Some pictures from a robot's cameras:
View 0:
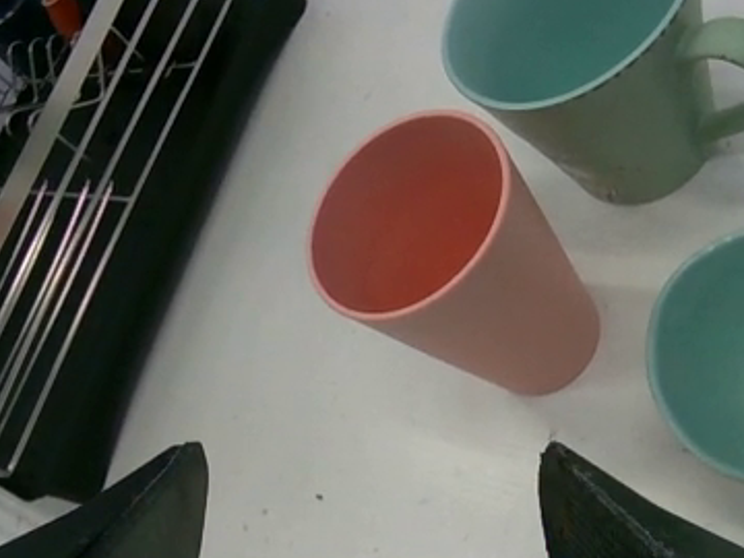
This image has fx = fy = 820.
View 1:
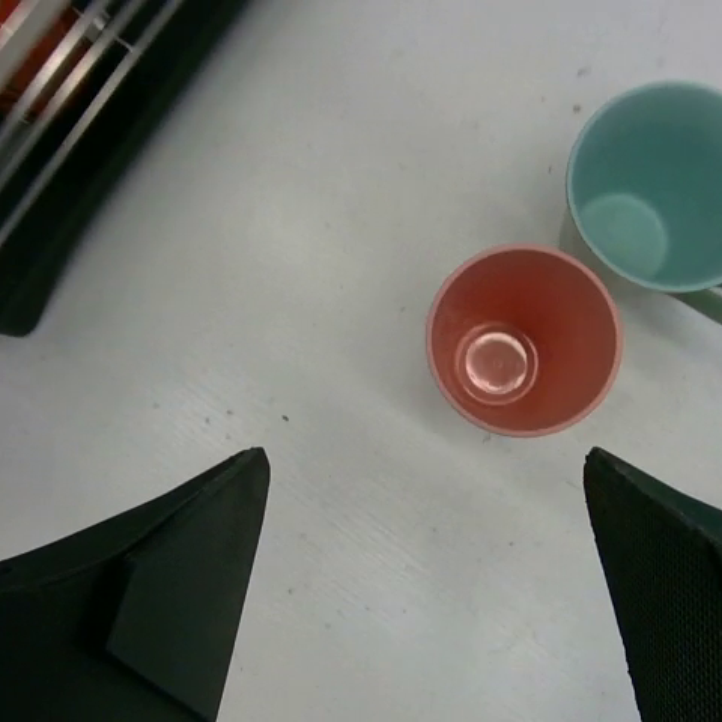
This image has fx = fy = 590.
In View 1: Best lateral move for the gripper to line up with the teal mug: right.
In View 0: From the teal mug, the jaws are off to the left as seen in the photo.
